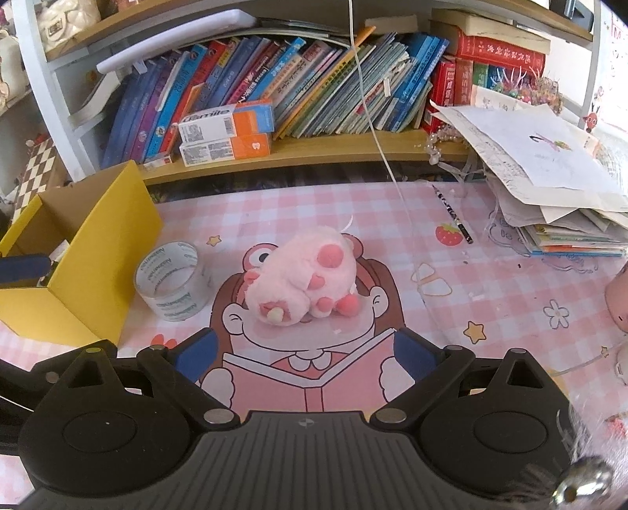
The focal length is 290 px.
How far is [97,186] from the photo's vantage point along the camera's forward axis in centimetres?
33.8

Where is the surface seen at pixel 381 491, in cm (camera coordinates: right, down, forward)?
(1.3, 3.8, 3.6)

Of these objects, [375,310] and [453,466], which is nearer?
[453,466]

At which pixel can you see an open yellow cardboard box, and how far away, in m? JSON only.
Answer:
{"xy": [85, 252], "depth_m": 0.237}

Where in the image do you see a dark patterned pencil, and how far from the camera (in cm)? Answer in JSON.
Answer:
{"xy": [451, 213], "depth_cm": 36.3}

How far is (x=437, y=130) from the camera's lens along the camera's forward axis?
1.429ft

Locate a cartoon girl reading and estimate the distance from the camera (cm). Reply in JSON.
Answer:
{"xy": [353, 382], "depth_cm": 23.6}

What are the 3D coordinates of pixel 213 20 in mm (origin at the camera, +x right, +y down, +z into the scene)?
(-108, -285, 246)

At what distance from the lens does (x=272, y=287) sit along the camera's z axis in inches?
9.86

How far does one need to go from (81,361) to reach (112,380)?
0.58 inches

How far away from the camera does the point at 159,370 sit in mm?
73

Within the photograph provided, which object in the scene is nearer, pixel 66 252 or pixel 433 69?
pixel 66 252

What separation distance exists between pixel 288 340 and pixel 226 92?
38.5 centimetres

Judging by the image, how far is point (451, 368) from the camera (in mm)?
75

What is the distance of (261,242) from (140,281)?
15.5cm

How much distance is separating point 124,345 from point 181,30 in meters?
0.378

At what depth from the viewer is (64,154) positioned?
35.7cm

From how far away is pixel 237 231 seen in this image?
380 millimetres

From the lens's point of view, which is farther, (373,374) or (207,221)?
(207,221)

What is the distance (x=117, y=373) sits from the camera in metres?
0.069
